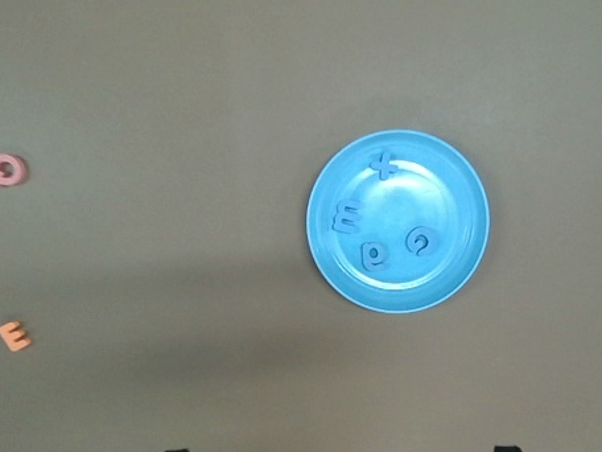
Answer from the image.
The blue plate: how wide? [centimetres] Approx. 19.7cm
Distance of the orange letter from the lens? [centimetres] Approx. 56.9cm
